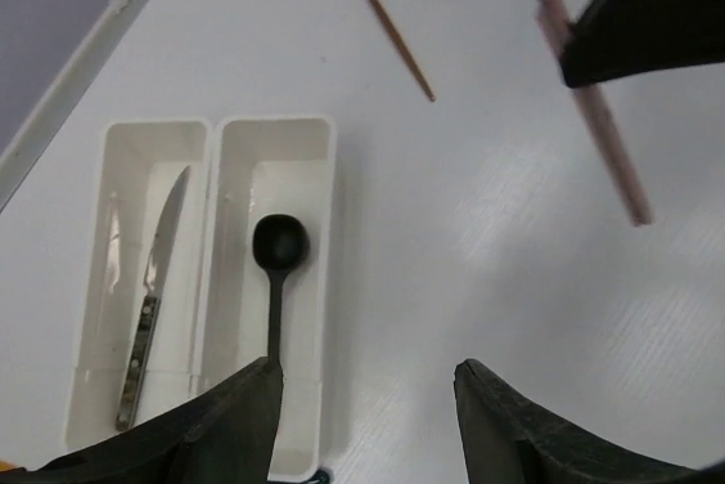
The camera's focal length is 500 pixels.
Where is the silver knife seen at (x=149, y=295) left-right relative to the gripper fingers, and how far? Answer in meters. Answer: Left: 0.197 m.
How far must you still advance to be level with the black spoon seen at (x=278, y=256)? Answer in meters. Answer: 0.204 m.
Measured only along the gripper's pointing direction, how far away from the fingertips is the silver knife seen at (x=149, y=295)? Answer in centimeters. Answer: 20.2 cm.
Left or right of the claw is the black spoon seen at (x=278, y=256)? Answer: Left.
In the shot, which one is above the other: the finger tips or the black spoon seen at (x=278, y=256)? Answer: The black spoon seen at (x=278, y=256).
